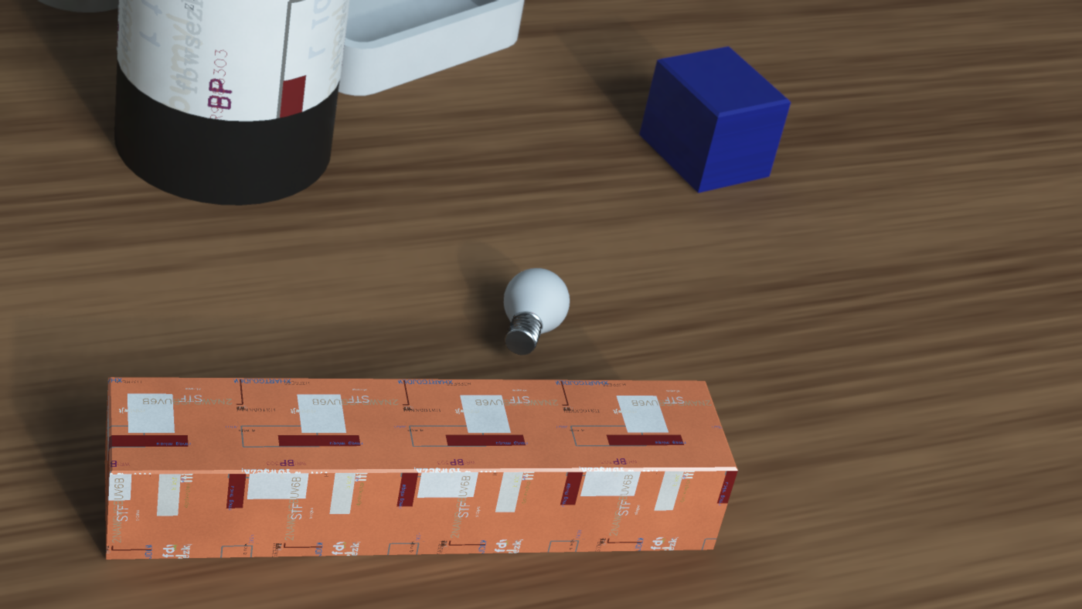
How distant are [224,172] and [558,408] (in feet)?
0.624

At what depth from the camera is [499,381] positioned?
25.52 inches

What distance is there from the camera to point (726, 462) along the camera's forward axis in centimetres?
63.5

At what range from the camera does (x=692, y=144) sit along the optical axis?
81.9 cm

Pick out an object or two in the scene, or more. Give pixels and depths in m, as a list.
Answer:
- bulb (533, 307): 0.714 m
- block (714, 118): 0.802 m

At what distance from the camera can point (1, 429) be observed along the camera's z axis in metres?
0.647

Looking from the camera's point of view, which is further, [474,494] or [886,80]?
[886,80]

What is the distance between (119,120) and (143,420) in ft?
0.660

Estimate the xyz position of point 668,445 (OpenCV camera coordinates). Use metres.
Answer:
(0.042, 0.046, 0.637)

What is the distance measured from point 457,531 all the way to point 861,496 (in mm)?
155

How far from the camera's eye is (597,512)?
63.5cm

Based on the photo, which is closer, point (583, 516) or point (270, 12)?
point (583, 516)

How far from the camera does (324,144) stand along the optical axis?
78.0cm

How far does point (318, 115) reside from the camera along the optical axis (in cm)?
76.3

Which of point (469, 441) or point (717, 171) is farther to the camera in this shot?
point (717, 171)

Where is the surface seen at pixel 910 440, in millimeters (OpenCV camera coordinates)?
(137, 51, 721)

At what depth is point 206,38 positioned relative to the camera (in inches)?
28.22

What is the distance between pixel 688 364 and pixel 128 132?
0.237 meters
